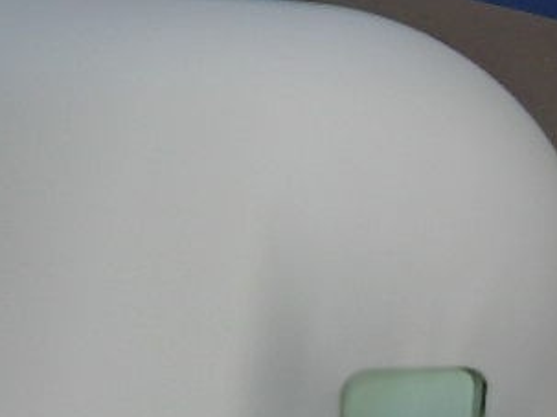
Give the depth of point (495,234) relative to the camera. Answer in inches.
The range from the camera to point (495,234) is 5.6 inches.
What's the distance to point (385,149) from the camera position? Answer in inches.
The range from the camera to point (385,149) is 5.5 inches.
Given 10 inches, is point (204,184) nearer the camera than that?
Yep
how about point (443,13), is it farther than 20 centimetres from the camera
Yep
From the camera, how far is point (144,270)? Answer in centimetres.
From the viewpoint of this photo, point (144,270) is 14.1 centimetres away.
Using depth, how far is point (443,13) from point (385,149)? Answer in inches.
Going straight from point (443,13) to point (385,149) covers 7.3 inches.
